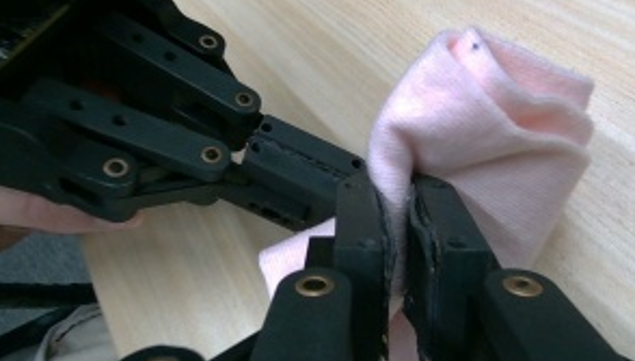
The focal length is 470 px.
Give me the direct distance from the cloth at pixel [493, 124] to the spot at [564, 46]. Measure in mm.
94 mm.

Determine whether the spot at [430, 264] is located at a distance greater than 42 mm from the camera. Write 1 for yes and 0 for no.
1

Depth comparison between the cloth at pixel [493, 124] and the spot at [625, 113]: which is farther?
The spot at [625, 113].

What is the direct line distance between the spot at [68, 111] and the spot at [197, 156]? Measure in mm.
31 mm.

